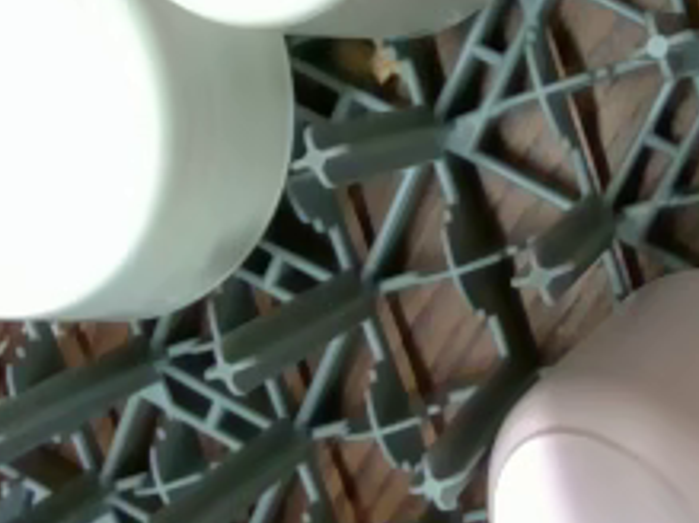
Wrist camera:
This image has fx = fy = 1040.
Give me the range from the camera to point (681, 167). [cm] Approx. 26.9 cm
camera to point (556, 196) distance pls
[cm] Approx. 28.3 cm
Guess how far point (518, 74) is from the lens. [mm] Approx. 282 mm
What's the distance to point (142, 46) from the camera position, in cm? Approx. 22.8 cm
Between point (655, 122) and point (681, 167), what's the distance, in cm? Approx. 1.4 cm
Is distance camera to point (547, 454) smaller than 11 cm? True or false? False
